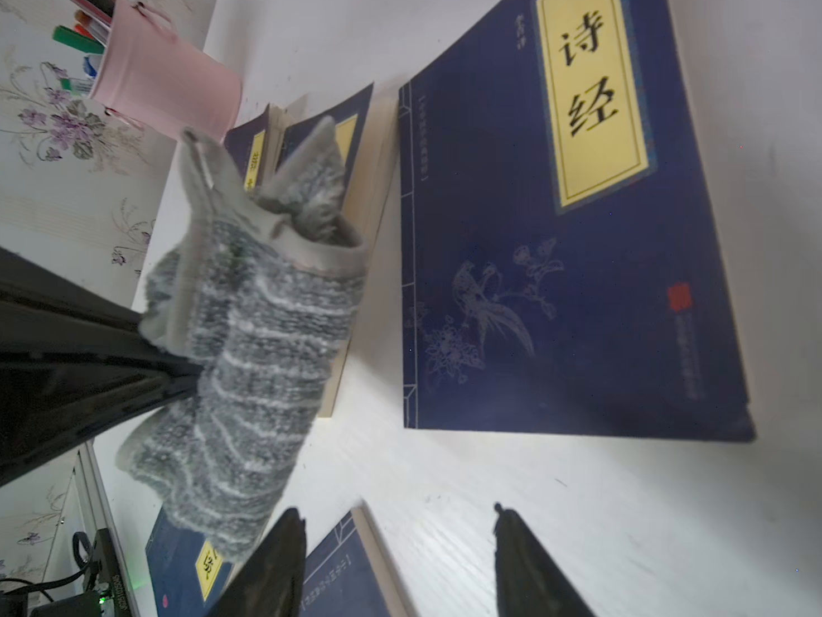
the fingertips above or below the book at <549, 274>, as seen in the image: below
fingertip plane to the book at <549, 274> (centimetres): 7.2
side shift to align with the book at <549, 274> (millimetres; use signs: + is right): 61
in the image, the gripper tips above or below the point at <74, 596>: above
